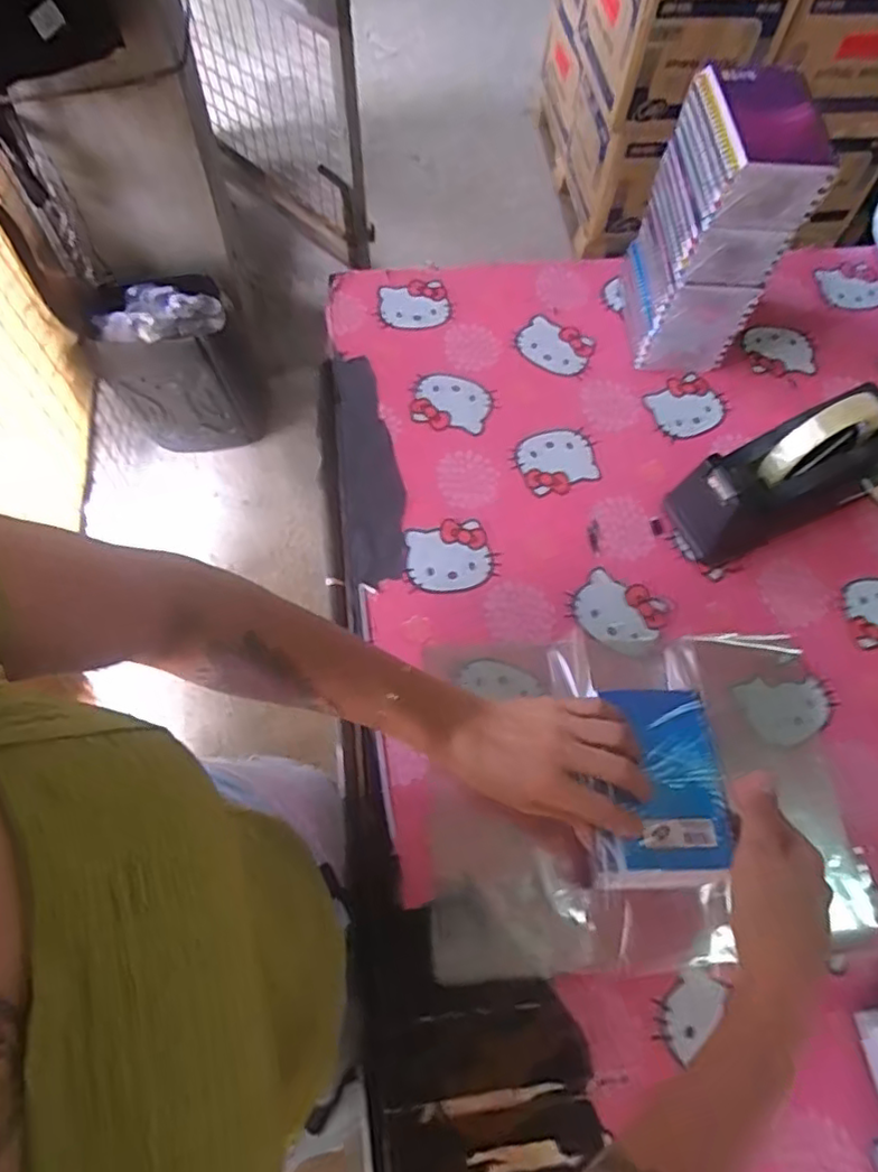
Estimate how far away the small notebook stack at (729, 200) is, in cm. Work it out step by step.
Edges: (783, 67), (666, 371)
Actual span ≈ 31.3 cm
Span in the image = √((783 − 666)² + (371 − 67)²) = 326 px
Focal length ≈ 690 px
Distance = focal length × actual span ÷ span in the image = 690 × 31.3 ÷ 326 = 66.2 cm
